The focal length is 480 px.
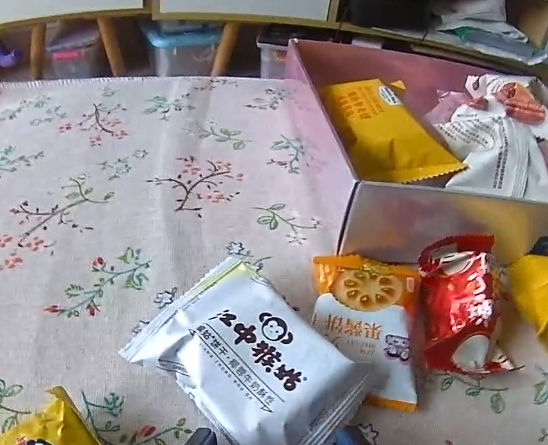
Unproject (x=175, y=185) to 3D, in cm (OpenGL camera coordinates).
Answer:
(-5.6, 2.3, -27.1)

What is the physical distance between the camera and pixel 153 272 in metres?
0.219

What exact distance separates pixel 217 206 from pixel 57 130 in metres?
0.146

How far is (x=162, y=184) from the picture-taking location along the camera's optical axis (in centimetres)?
27.1

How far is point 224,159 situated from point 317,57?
12.5 centimetres

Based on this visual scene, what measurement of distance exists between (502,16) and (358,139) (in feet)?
3.491

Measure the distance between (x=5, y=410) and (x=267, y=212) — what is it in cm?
16.4

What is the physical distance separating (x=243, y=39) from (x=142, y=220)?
3.155 feet

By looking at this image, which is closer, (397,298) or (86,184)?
(397,298)

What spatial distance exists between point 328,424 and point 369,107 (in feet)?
0.612

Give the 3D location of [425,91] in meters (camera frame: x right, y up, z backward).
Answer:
(0.125, 0.114, -0.380)

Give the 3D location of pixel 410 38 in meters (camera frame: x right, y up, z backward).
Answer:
(0.306, 0.441, -1.025)

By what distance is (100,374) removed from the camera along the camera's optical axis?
175 mm

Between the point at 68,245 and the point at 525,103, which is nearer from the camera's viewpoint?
the point at 68,245

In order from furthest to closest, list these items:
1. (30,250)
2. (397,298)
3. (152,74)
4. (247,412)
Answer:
(152,74)
(30,250)
(397,298)
(247,412)

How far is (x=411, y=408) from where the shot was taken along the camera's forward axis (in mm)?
174

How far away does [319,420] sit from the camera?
0.506 ft

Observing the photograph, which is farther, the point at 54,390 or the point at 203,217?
the point at 203,217

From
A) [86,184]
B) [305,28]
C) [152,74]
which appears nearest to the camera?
[86,184]

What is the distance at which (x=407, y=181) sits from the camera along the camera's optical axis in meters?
0.248

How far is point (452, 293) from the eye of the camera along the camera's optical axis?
0.650ft

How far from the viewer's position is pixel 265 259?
23.3cm

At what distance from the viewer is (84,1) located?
911 millimetres
